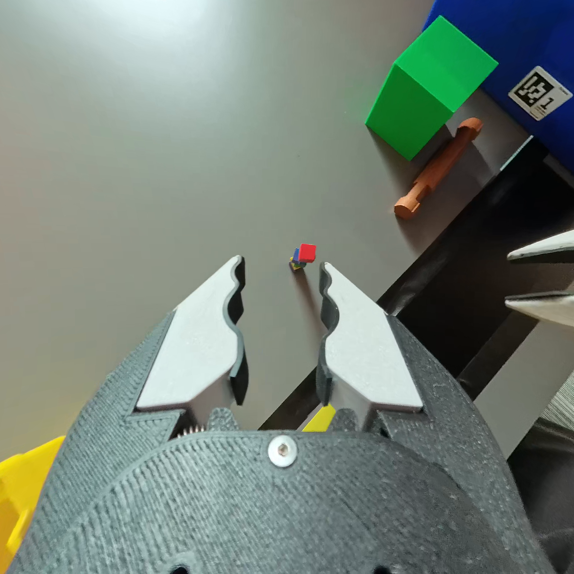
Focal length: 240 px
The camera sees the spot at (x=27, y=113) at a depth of 8.9 in.
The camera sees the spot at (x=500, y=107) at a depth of 10.1 in.
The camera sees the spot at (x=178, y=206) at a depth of 8.9 in.
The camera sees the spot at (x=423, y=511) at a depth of 1.7 in.
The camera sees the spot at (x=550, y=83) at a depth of 8.5 in.
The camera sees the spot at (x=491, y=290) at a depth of 9.2 in.
